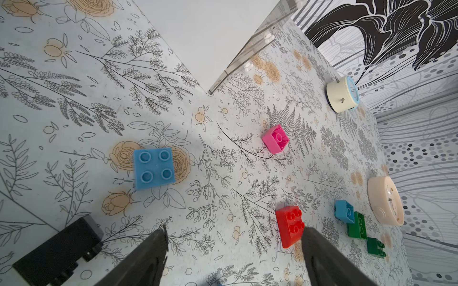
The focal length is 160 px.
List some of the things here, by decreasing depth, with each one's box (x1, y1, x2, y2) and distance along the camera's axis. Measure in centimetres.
1. cream alarm clock: [326, 76, 360, 113]; 41.7 cm
2. green toy block: [367, 237, 386, 258]; 35.7 cm
3. green toy block: [347, 211, 367, 240]; 32.0 cm
4. blue toy block: [335, 200, 354, 224]; 31.0 cm
5. pink toy block: [262, 124, 289, 154]; 24.9 cm
6. red toy block: [276, 206, 305, 248]; 22.1 cm
7. blue toy block: [133, 148, 176, 190]; 14.4 cm

